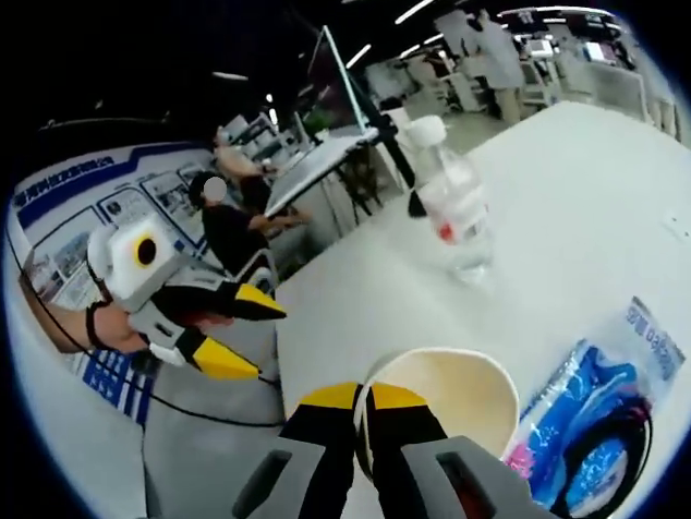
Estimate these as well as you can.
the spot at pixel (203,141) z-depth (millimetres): 3669
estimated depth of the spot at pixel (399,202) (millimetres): 447
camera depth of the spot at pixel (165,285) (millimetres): 173
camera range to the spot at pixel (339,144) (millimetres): 455
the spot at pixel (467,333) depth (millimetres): 195
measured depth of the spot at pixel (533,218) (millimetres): 230
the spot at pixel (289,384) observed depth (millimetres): 274
